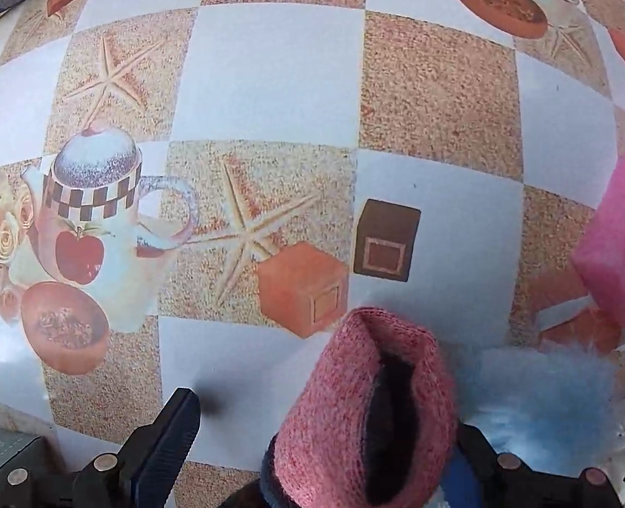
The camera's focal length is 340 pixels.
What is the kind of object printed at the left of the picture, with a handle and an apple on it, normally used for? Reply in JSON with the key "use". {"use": "brewing and pouring tea"}
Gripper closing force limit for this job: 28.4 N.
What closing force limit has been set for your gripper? The gripper's closing force limit is 28.4 N.
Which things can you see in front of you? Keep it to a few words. Patterned tablecloth, pink knitted item, fluffy blue item, gripper fingers
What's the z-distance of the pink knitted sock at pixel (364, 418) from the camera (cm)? 6.6
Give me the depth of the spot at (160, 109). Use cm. 10.8
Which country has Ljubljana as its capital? Ljubljana is the capital of Slovenia.
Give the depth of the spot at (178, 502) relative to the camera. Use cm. 11.4
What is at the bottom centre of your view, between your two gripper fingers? It is a pink knitted item with a dark inside that looks like a sock.
